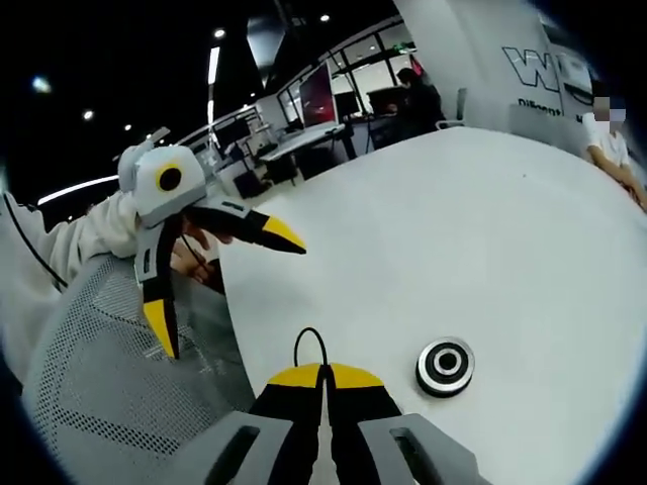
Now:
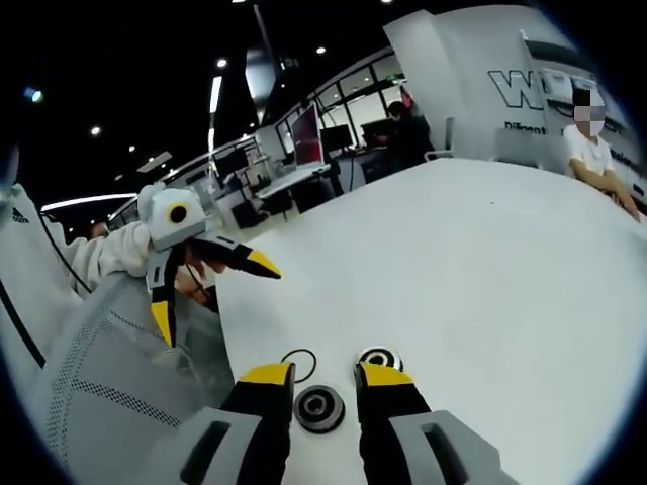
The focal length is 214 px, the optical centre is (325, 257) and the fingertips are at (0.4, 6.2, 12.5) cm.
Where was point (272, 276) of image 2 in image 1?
[295, 251]
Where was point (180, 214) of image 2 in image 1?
[173, 179]
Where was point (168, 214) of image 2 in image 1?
[157, 180]
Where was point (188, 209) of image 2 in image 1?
[183, 171]
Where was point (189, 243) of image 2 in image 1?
[186, 212]
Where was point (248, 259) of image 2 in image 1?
[264, 230]
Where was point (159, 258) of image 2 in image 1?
[149, 237]
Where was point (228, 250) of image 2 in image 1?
[238, 218]
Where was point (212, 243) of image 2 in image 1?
[217, 210]
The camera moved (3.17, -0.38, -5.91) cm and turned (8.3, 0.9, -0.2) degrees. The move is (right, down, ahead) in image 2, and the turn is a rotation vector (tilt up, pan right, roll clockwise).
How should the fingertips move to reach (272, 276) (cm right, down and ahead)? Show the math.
Same point in image 1: (295, 251)
Lens distortion: too large to triangulate
Depth: about 25.2 cm
Right of the camera: about -6.5 cm
Down from the camera: about 2.3 cm
From the fingertips = (right, down, depth) - fingertips = (-6.5, 2.3, 25.2) - (0.4, 6.2, 12.5) = (-6.9, -3.9, 12.7) cm
Would closing now pinch that exact spot? no
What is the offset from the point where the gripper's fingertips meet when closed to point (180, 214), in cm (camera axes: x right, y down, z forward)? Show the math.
Same point in image 1: (173, 179)
Lens distortion: too large to triangulate
Depth: about 21.1 cm
Right of the camera: about -17.5 cm
Down from the camera: about -5.1 cm
From the fingertips = (right, down, depth) - fingertips = (-17.5, -5.1, 21.1) - (0.4, 6.2, 12.5) = (-17.9, -11.3, 8.6) cm
Would closing now pinch that exact spot? no
